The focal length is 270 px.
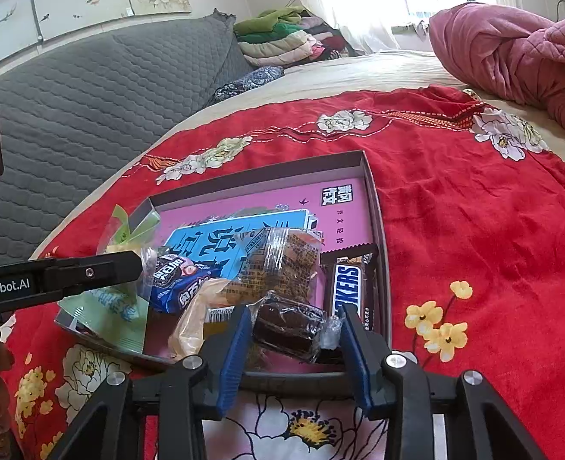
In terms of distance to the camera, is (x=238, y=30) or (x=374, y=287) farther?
(x=238, y=30)

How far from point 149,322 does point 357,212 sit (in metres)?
0.203

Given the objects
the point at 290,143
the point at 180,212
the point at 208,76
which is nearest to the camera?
the point at 180,212

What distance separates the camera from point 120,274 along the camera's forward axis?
0.425 ft

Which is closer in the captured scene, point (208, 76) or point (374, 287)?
point (374, 287)

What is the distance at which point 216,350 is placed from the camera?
83mm

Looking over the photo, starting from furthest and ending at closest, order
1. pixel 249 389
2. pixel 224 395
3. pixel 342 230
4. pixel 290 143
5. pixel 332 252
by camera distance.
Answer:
pixel 290 143, pixel 342 230, pixel 332 252, pixel 249 389, pixel 224 395

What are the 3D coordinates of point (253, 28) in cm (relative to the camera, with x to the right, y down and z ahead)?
(-22.2, -140.1, 144.6)

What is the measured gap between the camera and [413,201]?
209 millimetres

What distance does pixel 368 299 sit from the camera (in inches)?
5.35

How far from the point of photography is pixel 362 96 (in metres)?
0.489

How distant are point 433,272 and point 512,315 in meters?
0.065

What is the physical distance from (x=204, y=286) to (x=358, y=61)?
1409 mm

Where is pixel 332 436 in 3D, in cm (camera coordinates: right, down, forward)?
(2.3, 10.0, 9.8)

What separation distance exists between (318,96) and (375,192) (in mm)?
551

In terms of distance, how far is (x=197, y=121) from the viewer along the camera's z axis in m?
0.841

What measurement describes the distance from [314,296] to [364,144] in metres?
0.241

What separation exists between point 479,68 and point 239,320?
673 mm

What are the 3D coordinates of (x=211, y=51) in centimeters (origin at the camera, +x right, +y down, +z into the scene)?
(-41.8, -102.3, 123.0)

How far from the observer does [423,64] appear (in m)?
0.793

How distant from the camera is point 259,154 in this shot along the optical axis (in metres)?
0.385

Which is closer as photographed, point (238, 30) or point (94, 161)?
point (94, 161)

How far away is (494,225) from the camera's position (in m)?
0.163
